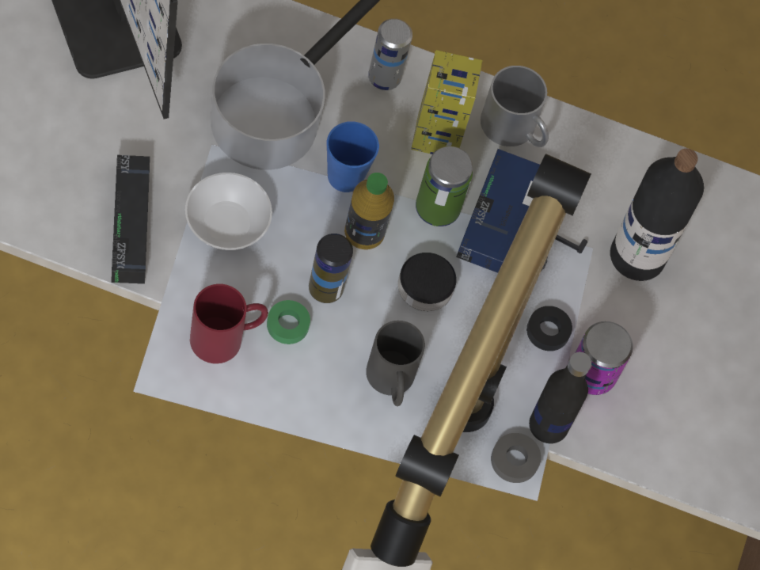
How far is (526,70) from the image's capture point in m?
3.468

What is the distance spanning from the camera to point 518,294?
2.863 metres

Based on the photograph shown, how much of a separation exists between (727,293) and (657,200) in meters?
0.289

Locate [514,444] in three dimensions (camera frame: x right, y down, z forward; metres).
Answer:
(0.196, 0.232, 3.277)

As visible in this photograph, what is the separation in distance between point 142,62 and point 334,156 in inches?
12.68

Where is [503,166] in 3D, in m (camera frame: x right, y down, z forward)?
(0.190, -0.181, 3.452)

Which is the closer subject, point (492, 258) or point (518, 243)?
point (518, 243)

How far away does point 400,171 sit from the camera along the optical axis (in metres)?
3.472

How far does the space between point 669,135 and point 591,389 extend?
3.556ft

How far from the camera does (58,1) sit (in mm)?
3517

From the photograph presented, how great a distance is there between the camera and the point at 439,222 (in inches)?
134.58

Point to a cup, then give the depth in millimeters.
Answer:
(350,154), 3449 millimeters

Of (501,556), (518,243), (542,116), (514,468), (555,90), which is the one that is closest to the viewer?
(518,243)

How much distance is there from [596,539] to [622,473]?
64.0 centimetres

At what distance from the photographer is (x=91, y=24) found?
350.7cm

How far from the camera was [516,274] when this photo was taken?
2.859 metres

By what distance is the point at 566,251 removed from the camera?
11.309 ft
